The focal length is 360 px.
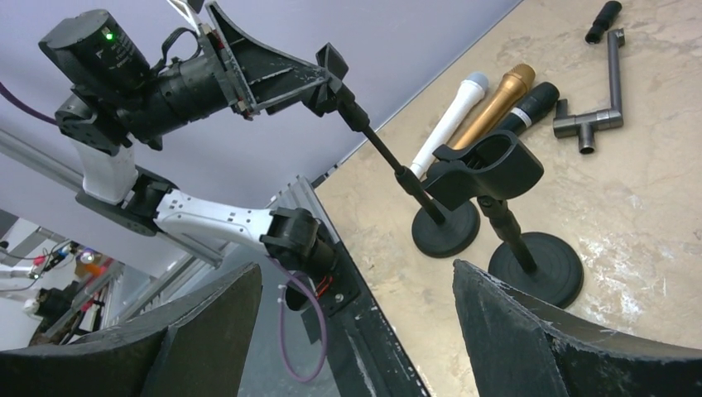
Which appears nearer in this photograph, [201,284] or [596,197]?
[596,197]

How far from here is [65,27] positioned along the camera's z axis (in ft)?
1.001

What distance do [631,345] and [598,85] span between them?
62.2 centimetres

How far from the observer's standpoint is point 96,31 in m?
0.293

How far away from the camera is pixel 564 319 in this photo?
82 millimetres

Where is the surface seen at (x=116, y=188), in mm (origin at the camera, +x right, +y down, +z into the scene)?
(-348, -21, 514)

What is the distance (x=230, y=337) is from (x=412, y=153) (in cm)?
63.5

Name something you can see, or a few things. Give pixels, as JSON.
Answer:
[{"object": "empty clip", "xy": [488, 165]}]

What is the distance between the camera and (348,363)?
527 millimetres

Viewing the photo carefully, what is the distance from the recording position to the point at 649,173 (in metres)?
0.439

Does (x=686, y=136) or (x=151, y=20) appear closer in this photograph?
(x=686, y=136)

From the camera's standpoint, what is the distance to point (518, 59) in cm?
68.2

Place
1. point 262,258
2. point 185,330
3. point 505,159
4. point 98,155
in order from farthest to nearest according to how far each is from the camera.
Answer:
point 262,258 > point 98,155 > point 505,159 > point 185,330

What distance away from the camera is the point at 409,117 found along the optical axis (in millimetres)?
777

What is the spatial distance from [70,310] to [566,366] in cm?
176.7

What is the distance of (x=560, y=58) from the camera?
624mm

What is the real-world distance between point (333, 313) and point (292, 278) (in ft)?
0.369

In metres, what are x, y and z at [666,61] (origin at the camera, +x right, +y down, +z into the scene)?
(0.441, -0.203, 0.507)
